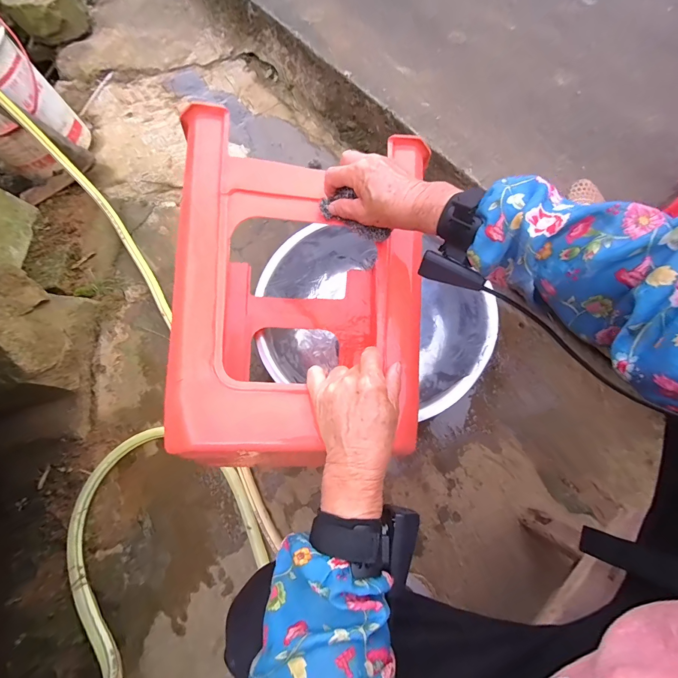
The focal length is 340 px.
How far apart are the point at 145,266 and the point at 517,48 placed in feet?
3.876

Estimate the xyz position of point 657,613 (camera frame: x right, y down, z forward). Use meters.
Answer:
(0.202, 0.175, 0.213)

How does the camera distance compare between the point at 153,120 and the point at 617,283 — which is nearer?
the point at 617,283

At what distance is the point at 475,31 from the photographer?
981 mm

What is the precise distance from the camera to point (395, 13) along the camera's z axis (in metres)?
1.036

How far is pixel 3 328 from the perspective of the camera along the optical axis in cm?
56.7

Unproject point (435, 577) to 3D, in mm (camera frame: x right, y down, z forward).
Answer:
(189, 465, 655)

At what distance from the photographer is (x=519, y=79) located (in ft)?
2.825

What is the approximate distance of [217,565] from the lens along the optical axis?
2.215ft

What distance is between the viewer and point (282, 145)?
43.40 inches

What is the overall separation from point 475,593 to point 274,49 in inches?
64.82

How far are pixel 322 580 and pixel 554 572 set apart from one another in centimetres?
64.2

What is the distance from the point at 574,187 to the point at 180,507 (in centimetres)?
108.2

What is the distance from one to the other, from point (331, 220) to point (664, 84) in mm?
1134

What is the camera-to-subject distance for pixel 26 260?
0.947 meters

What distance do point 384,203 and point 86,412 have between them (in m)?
0.823

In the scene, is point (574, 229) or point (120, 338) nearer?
point (574, 229)

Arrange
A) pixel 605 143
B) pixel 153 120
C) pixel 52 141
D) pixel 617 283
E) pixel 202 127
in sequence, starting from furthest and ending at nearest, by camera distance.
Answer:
1. pixel 153 120
2. pixel 52 141
3. pixel 605 143
4. pixel 202 127
5. pixel 617 283

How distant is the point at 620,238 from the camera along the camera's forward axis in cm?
23.9

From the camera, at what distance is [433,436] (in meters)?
0.756

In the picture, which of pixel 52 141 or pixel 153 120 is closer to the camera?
pixel 52 141

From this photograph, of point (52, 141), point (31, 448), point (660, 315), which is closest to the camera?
point (660, 315)

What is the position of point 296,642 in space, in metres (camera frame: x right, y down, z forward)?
(-0.030, 0.214, 0.237)
